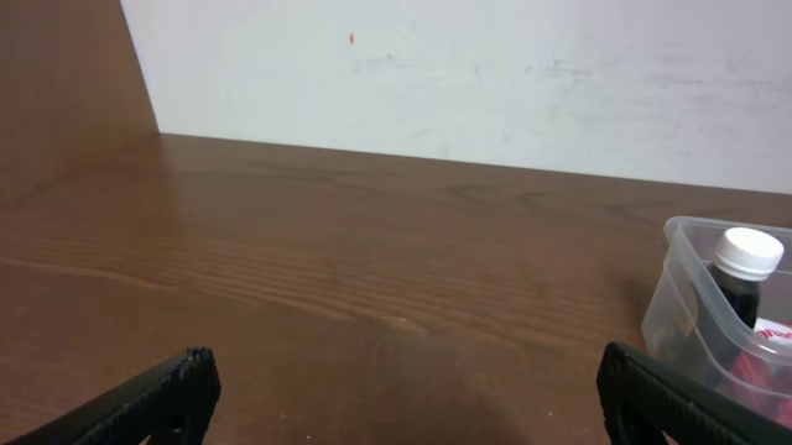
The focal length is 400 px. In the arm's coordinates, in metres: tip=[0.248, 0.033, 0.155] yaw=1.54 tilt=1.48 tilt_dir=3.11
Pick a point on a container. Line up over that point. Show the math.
Container: at (697, 346)
Going straight down, the gripper lands: below the image
Gap right in the image ~ 0.187 m
Gap up in the image ~ 0.103 m
Image right, in the arm's axes = (cos(yaw), sin(yaw)) = (cos(1.54), sin(1.54)) = (0.031, 1.000)
Image up, in the arm's axes = (-sin(yaw), cos(yaw)) = (-1.000, 0.031)
Move = gap right * image right + gap up * image up = 0.187 * (0.031, 1.000) + 0.103 * (-1.000, 0.031) = (-0.097, 0.190) m
New position = tip + move = (0.248, 0.033) + (-0.097, 0.190) = (0.151, 0.223) m
Length of the move = sqrt((-0.097)**2 + 0.190**2) = 0.213 m
Lined up before the move (within 0.02 m)? 0.213 >= 0.02, so no
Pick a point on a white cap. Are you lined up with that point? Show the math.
White cap: at (749, 252)
Going straight down, the gripper lands: below the image
Gap right in the image ~ 0.214 m
Gap up in the image ~ 0.131 m
Image right, in the arm's axes = (cos(yaw), sin(yaw)) = (cos(1.54), sin(1.54)) = (0.031, 1.000)
Image up, in the arm's axes = (-sin(yaw), cos(yaw)) = (-1.000, 0.031)
Move = gap right * image right + gap up * image up = 0.214 * (0.031, 1.000) + 0.131 * (-1.000, 0.031) = (-0.124, 0.218) m
New position = tip + move = (0.248, 0.033) + (-0.124, 0.218) = (0.124, 0.251) m
Length of the move = sqrt((-0.124)**2 + 0.218**2) = 0.251 m
Lined up (within 0.02 m)? 0.251 >= 0.02, so no
